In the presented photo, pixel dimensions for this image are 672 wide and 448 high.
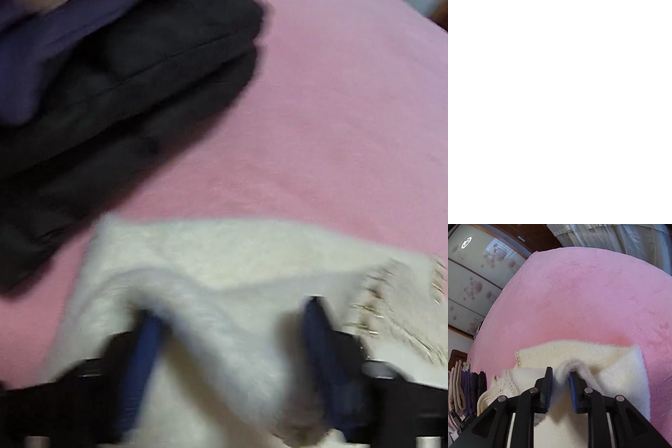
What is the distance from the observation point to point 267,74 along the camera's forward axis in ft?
0.959

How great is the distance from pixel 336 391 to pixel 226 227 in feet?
0.392

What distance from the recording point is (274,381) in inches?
3.85

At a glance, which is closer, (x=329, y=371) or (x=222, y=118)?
(x=329, y=371)

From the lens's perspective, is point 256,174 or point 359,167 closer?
point 256,174

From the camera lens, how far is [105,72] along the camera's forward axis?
0.127 meters

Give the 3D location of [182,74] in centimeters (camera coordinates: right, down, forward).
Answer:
(-2.2, -7.7, 16.2)

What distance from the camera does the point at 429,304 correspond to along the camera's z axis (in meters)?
0.206

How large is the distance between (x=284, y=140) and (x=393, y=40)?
1.549ft

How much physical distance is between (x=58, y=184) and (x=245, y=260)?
100mm

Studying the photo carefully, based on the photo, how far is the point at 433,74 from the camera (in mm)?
504

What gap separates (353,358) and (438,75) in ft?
2.218

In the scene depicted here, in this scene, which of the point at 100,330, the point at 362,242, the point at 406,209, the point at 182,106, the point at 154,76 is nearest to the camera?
the point at 100,330

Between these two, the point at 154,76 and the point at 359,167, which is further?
the point at 359,167

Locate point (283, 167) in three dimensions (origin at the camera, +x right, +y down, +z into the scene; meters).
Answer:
(0.043, -0.041, 0.240)

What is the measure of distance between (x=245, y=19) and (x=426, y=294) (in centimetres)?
22.9

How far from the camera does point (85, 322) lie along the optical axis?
0.395 ft

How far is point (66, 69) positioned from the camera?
119 mm

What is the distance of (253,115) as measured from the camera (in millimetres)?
257

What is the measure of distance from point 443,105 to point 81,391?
1.914 ft

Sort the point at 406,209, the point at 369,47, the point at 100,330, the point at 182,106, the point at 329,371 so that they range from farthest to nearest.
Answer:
1. the point at 369,47
2. the point at 406,209
3. the point at 182,106
4. the point at 100,330
5. the point at 329,371

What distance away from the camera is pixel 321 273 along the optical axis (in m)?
0.186

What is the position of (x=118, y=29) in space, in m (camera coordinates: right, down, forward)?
(-0.048, -0.088, 0.129)
